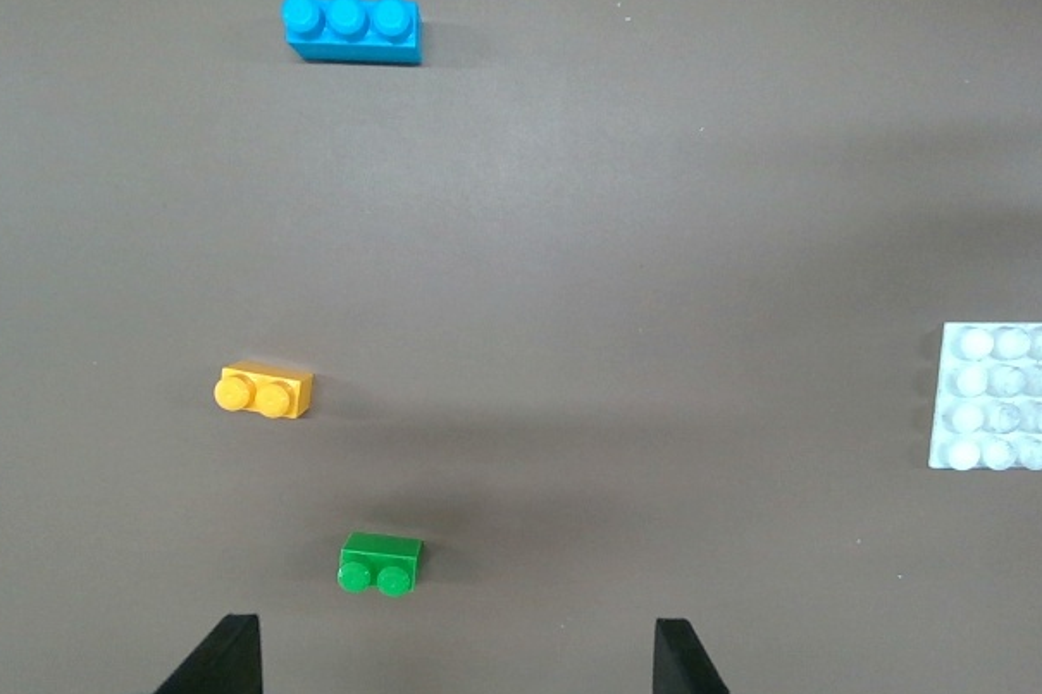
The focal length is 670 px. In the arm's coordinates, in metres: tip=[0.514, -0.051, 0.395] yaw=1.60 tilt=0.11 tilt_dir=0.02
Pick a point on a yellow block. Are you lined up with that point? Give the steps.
Yellow block: at (274, 391)
Where the gripper would land: (490, 361)
Gap right in the picture ~ -0.165 m
Gap up in the picture ~ -0.011 m
Picture right, in the arm's axes = (cos(yaw), sin(yaw)) = (cos(1.60), sin(1.60)) = (-0.029, 1.000)
Picture up, in the arm's axes = (-sin(yaw), cos(yaw)) = (-1.000, -0.029)
Move = gap right * picture right + gap up * picture up = -0.165 * (-0.029, 1.000) + (-0.011) * (-1.000, -0.029) = (0.016, -0.165) m
New position = tip + move = (0.514, -0.051) + (0.016, -0.165) = (0.530, -0.216) m
Distance to move = sqrt(0.016**2 + (-0.165)**2) = 0.166 m
Lined up (within 0.02 m)? 0.166 >= 0.02, so no
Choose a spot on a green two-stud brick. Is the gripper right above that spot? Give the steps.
Green two-stud brick: at (381, 562)
Where the gripper would land: (490, 361)
Gap right in the picture ~ -0.092 m
Gap up in the picture ~ -0.156 m
Picture right, in the arm's axes = (cos(yaw), sin(yaw)) = (cos(1.60), sin(1.60)) = (-0.029, 1.000)
Picture up, in the arm's axes = (-sin(yaw), cos(yaw)) = (-1.000, -0.029)
Move = gap right * picture right + gap up * picture up = -0.092 * (-0.029, 1.000) + (-0.156) * (-1.000, -0.029) = (0.159, -0.087) m
New position = tip + move = (0.514, -0.051) + (0.159, -0.087) = (0.673, -0.138) m
Distance to move = sqrt(0.159**2 + (-0.087)**2) = 0.181 m
Lined up (within 0.02 m)? 0.181 >= 0.02, so no
